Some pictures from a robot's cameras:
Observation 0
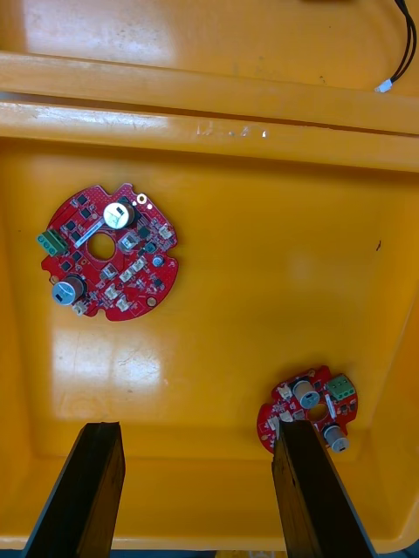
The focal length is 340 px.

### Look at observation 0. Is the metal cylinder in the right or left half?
Right

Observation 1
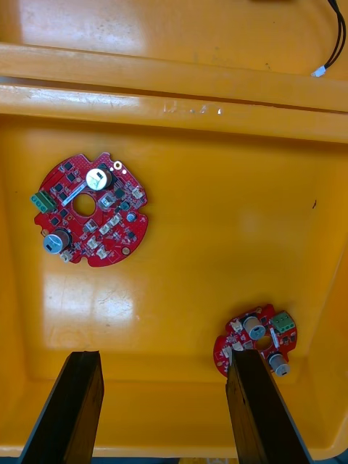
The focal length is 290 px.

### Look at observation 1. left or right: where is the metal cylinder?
Right

